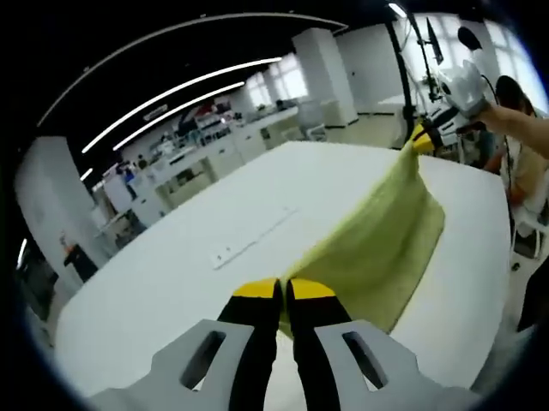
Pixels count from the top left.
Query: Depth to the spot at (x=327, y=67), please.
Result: Roughly 127.4 inches.
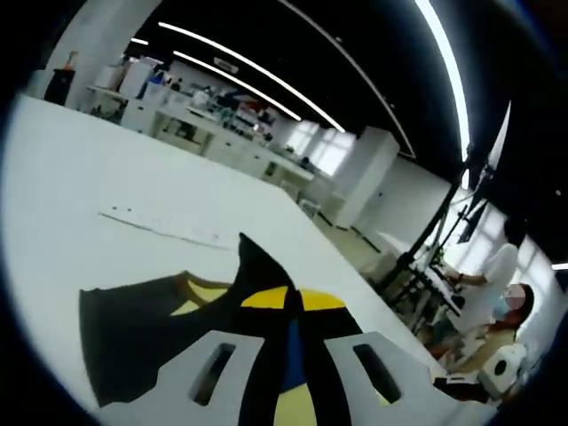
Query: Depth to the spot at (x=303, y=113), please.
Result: Roughly 245.6 inches.
